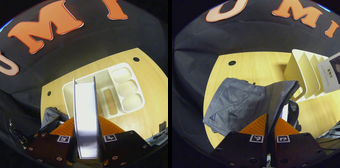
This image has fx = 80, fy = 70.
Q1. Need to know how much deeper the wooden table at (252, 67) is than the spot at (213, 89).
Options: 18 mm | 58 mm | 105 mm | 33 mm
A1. 105 mm

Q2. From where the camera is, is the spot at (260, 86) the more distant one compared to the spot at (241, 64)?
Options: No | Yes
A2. No

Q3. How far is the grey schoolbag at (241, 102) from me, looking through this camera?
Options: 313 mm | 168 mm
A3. 313 mm

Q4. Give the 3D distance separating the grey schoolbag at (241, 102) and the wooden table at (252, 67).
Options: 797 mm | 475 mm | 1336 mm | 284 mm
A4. 284 mm

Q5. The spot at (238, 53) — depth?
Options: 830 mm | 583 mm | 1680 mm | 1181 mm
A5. 583 mm

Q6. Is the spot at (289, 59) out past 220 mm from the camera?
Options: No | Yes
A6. Yes

